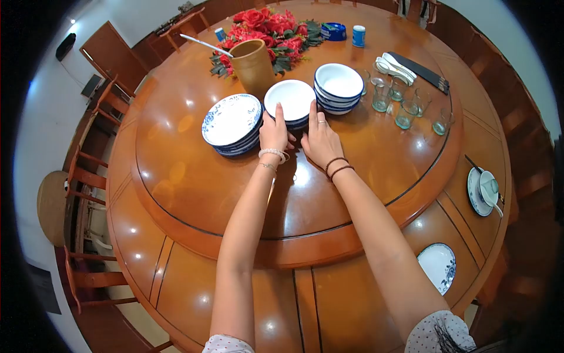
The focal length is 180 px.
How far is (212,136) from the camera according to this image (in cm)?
39.8

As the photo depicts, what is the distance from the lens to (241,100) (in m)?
0.429

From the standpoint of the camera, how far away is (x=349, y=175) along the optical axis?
1.022 ft

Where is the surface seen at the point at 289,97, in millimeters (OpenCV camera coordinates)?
(-5, -184, 370)

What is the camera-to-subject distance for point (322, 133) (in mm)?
354

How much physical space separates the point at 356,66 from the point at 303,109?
1.148 feet

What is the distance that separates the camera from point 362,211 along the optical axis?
26.2cm

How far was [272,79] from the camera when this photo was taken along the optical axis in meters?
0.428

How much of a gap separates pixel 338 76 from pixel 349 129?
0.437ft

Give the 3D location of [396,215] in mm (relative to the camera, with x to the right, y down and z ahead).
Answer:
(221, 73, 331)

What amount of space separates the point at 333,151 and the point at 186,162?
0.419 metres

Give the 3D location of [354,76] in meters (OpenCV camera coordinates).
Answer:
(0.144, -0.239, 0.348)

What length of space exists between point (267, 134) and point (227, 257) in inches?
9.28

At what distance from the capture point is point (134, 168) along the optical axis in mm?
524

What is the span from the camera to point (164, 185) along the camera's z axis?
0.450 metres

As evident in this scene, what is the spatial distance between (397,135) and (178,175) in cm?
61.1

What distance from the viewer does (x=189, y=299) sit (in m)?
0.492

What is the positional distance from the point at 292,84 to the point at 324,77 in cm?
7.4
